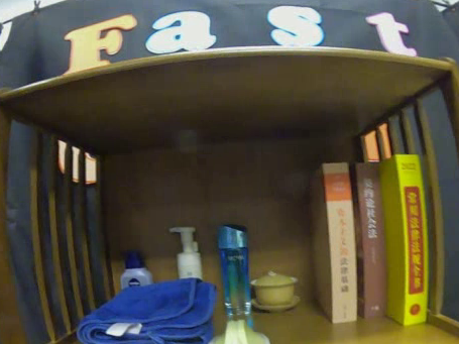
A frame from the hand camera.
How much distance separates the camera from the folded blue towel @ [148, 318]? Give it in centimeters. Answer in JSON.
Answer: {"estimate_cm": 38.7}
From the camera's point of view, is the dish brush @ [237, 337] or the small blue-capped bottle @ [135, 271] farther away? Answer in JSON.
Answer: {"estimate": "small blue-capped bottle"}
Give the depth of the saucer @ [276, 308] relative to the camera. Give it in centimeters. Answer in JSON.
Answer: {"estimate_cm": 52.3}
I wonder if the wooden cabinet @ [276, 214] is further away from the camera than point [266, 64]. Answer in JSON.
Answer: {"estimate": true}
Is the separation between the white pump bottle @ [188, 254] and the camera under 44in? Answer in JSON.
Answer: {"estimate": true}
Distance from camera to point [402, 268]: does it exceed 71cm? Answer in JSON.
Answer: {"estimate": false}
